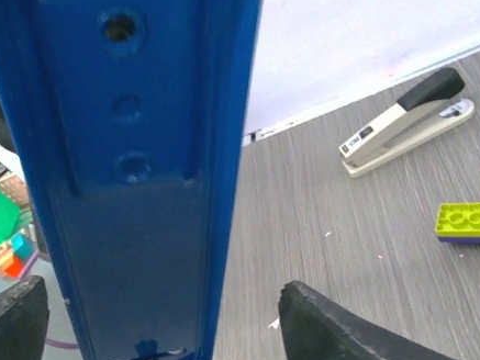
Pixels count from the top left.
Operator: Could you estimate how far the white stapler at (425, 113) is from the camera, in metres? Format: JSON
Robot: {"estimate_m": 0.527}
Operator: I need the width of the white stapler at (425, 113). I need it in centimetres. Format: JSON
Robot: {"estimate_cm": 5.4}
